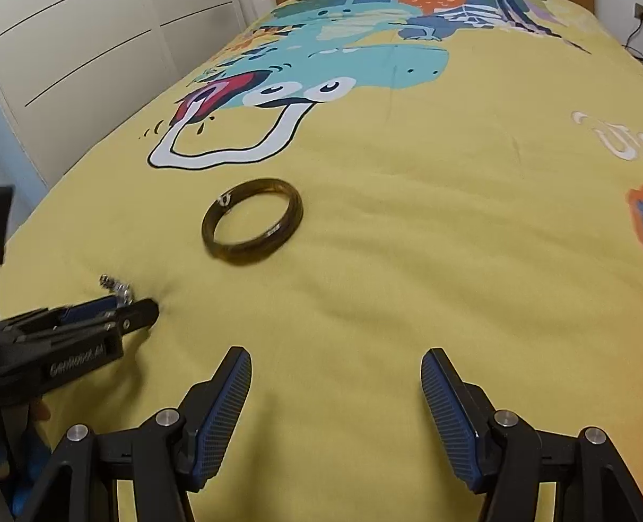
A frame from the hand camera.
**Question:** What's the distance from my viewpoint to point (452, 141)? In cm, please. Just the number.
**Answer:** 23.1

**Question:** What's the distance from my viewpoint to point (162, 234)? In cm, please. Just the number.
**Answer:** 25.1

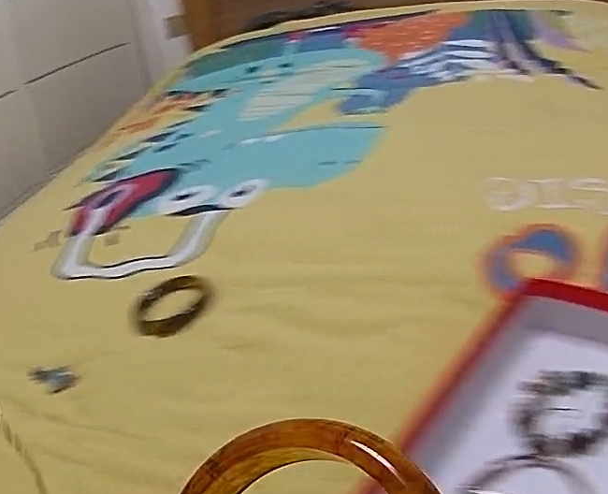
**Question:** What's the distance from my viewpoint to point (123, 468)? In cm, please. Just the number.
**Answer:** 35.2

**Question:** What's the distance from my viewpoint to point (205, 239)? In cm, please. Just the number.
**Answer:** 61.1

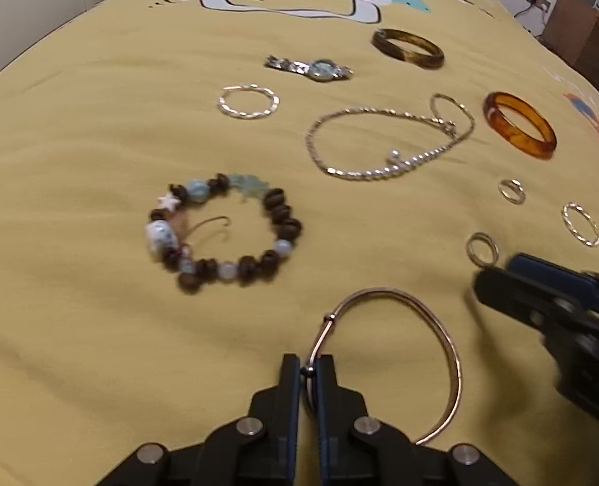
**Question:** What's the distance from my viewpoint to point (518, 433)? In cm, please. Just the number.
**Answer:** 9.7

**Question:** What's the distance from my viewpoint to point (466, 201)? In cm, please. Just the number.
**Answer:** 16.6

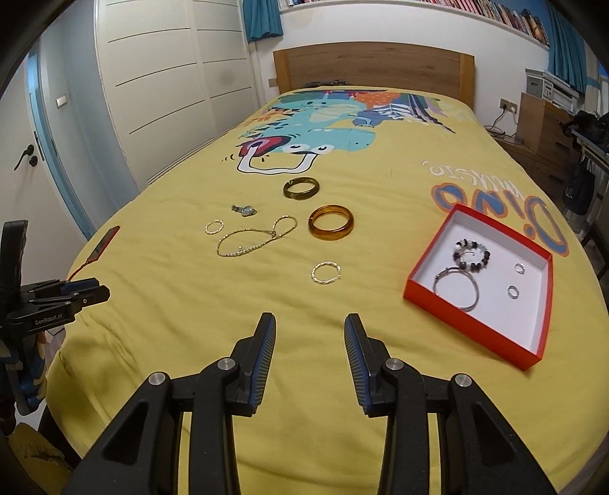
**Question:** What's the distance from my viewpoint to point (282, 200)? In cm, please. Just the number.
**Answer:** 46.1

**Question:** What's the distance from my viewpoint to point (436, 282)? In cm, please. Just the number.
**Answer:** 28.1

